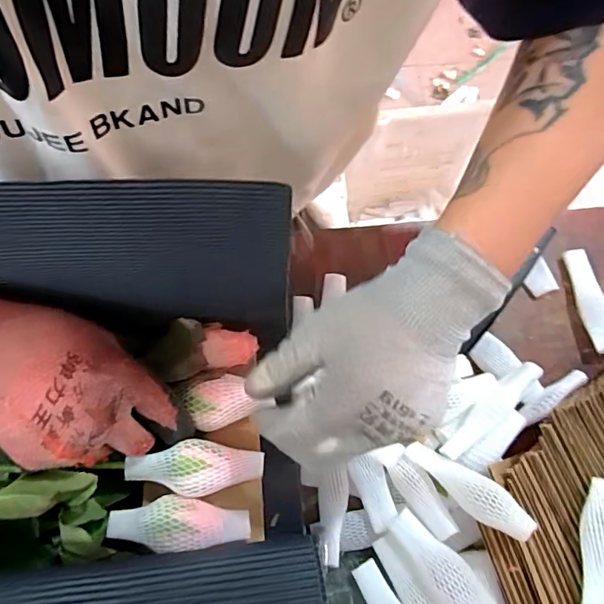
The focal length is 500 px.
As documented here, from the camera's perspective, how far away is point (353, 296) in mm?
251

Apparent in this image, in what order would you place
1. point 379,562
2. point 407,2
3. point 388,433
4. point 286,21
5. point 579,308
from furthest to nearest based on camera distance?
point 579,308 > point 379,562 > point 388,433 > point 407,2 > point 286,21

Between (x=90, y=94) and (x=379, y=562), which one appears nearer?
(x=90, y=94)

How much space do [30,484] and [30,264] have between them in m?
0.12

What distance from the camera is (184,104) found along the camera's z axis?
0.21 m

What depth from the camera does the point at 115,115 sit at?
0.21m

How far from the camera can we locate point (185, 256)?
0.30m

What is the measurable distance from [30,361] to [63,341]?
18 millimetres

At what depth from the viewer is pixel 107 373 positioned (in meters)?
0.26

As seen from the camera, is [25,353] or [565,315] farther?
[565,315]

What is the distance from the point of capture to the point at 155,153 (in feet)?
0.76

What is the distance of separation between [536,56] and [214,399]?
25.7cm

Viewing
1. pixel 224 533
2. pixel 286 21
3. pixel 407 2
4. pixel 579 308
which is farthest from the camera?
pixel 579 308

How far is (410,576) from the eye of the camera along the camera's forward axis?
0.33m

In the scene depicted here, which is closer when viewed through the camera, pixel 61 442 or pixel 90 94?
pixel 90 94

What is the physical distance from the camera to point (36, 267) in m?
0.27

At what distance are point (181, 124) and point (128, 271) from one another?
0.353 ft

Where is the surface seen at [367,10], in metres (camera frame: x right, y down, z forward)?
(0.026, -0.117, 0.209)

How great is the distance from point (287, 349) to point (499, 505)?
0.590 ft

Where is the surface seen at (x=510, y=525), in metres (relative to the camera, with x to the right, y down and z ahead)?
(0.131, 0.142, 0.313)

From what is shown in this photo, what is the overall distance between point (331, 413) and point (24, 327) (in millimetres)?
162

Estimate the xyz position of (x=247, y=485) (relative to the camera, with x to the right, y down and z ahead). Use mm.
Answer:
(-37, 123, 326)

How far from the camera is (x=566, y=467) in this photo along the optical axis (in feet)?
1.14
